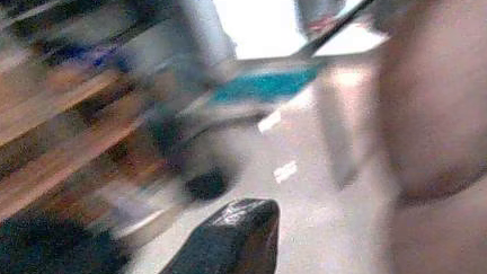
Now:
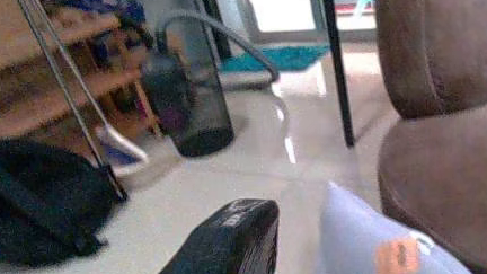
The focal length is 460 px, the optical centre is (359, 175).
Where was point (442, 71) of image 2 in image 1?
[431, 166]
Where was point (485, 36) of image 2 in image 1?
[468, 128]
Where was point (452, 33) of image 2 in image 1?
[438, 132]
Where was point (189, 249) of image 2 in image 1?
on the gripper
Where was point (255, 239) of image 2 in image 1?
on the gripper
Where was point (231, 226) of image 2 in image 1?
on the gripper
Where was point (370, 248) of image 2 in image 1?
out of view
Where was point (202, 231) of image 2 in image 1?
on the gripper
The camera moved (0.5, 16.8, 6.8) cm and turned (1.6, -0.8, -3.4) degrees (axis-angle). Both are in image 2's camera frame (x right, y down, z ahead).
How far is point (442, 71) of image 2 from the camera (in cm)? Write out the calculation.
Match in image 1: (431, 166)
Lens distortion: small
With the camera's turn undone = (431, 166) rotated by (-1.6, 0.8, 3.4) degrees = (438, 183)
Parallax in y = 183 − 71 = 112 px
Pixels from centre = 183 − 175 = 8 px
Depth = (focal length × move down − pixels from centre × move ahead) / parallax = (460 × 16.8 − 8 × 6.8) / 112 = (7728 − 54.4) / 112 = 7673.6 / 112 = 68.5 cm
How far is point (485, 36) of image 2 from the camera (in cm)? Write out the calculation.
Match in image 1: (468, 128)
Lens distortion: small
With the camera's turn undone = (468, 128) rotated by (-1.6, 0.8, 3.4) degrees = (477, 148)
Parallax in y = 148 − 36 = 112 px
Pixels from centre = 148 − 175 = -27 px
Depth = (focal length × move down − pixels from centre × move ahead) / parallax = (460 × 16.8 − (-27) × 6.8) / 112 = (7728 − (-183.6)) / 112 = 7911.6 / 112 = 70.6 cm
